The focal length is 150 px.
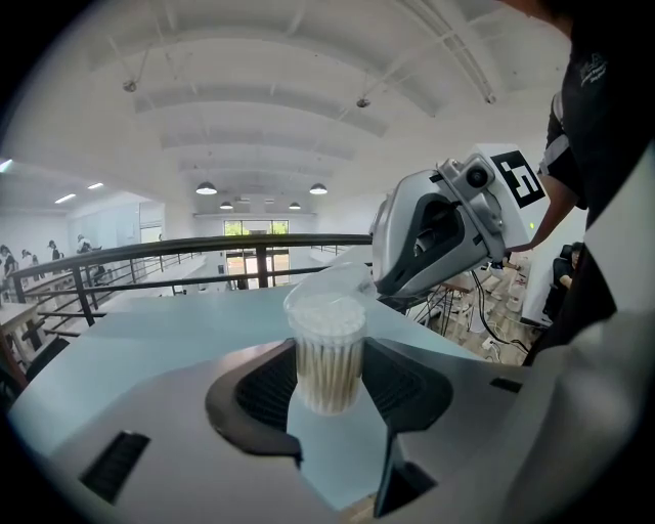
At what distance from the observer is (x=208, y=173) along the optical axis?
3.88m

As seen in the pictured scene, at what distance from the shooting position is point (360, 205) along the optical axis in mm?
4775

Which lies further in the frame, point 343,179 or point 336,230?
point 336,230

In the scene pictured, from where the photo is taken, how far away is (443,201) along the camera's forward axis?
0.11 metres

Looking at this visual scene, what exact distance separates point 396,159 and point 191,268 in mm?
7190

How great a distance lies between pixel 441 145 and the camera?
2.30m

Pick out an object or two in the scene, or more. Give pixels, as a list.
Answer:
- clear round cotton swab container (328,338)
- clear lid (343,278)

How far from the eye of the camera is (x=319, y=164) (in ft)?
14.87

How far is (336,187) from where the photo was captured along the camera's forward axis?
17.742 ft

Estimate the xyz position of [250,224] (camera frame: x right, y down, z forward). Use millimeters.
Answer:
(-2980, -1526, 5547)

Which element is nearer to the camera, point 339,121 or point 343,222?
point 339,121

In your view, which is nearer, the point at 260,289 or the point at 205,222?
the point at 260,289

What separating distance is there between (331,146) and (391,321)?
4796 mm

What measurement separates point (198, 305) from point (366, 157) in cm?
505.0

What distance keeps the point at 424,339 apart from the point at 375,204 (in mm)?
4557

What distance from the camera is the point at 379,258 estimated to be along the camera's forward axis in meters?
0.10

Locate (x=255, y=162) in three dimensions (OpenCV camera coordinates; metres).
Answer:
(-2.192, -3.114, 3.984)

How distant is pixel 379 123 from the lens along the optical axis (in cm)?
281.8
